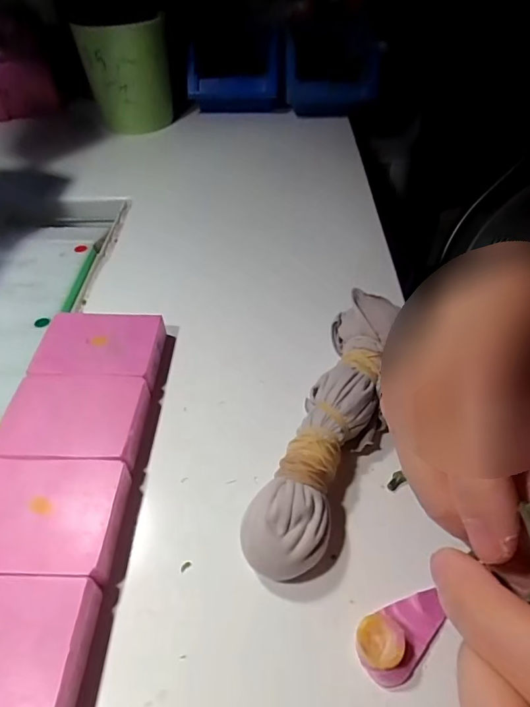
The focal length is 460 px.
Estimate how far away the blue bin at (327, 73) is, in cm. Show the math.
Edges: (285, 72), (380, 72)
Physical span ~ 12.7 cm
Span in pixels = 380 - 285 = 95 px
Depth = focal length * physical span / span in pixels = 460 * 12.7 / 95 = 61.5 cm
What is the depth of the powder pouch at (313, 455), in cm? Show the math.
Edges: (392, 303), (265, 577)
Physical span ~ 17.1 cm
Span in pixels = sqrt((392 - 265)**2 + (577 - 303)**2) = 302 px
Depth = focal length * physical span / span in pixels = 460 * 17.1 / 302 = 26.0 cm
